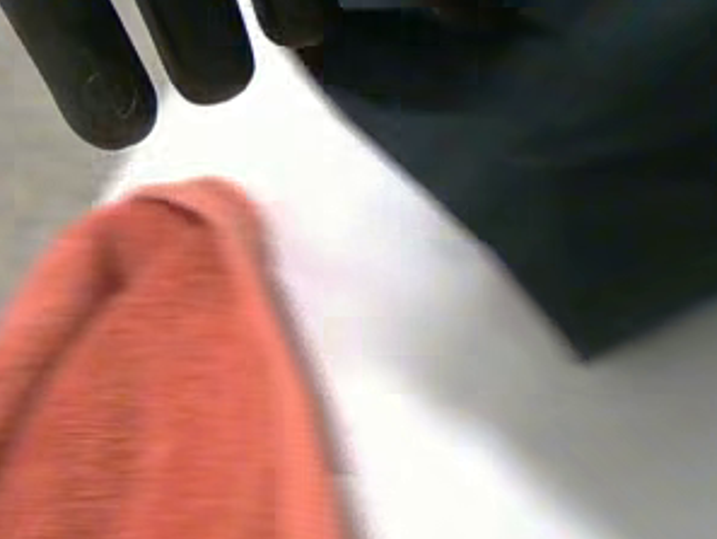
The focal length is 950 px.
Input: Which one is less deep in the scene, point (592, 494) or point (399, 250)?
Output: Point (592, 494).
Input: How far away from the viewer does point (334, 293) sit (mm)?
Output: 271 mm.
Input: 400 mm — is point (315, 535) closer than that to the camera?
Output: Yep.
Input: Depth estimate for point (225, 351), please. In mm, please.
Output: 277 mm.
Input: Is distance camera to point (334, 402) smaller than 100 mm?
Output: Nope.
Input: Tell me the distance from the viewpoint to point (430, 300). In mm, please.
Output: 233 mm.
